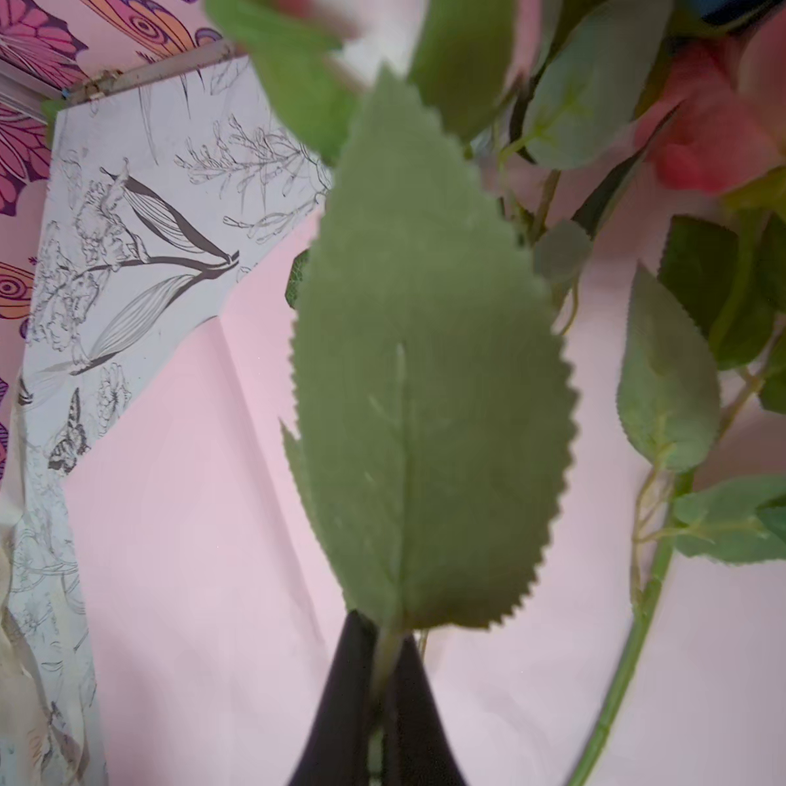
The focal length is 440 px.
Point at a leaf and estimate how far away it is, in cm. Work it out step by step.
Location: (669, 386)
Edge pixels: (659, 468), (681, 306)
Size in pixels = sqrt((681 - 659)^2 + (468 - 306)^2) = 163 px
Physical size ≈ 4.9 cm
Depth = focal length * physical size / size in pixels = 440 * 4.9 / 163 = 13.2 cm
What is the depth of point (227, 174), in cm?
30.7
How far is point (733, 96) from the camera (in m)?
0.121
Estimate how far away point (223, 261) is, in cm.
30.6
